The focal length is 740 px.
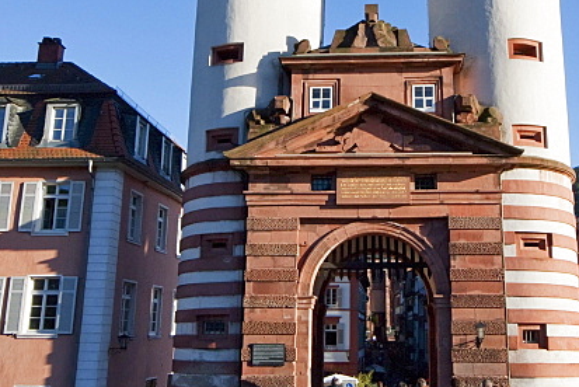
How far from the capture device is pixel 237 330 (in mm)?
21919

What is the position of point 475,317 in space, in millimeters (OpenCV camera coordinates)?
(5174, 3420, 19931)

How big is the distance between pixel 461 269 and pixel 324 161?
4.97 meters

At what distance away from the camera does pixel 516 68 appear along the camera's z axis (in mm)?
23062

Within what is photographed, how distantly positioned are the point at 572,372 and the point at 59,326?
1558 cm

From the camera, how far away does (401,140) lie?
69.9ft

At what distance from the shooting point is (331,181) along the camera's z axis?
21.5m

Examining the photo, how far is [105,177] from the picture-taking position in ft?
81.0

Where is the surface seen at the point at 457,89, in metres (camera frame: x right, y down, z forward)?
(5.57, -3.45, 23.67)

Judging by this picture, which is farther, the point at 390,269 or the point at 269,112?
the point at 390,269

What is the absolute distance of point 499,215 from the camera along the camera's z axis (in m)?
20.4

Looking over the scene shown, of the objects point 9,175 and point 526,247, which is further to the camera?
point 9,175

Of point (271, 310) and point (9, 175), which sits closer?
point (271, 310)

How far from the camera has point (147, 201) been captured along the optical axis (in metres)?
27.7

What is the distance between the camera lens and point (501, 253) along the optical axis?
20.2 m

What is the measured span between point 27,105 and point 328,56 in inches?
423

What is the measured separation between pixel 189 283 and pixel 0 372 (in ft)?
20.7

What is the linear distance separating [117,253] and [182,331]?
12.0 ft

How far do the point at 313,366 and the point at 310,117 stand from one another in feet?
31.3

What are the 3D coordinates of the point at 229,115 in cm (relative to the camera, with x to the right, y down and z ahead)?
(-186, -253, 2417)

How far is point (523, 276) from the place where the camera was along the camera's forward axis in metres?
21.2
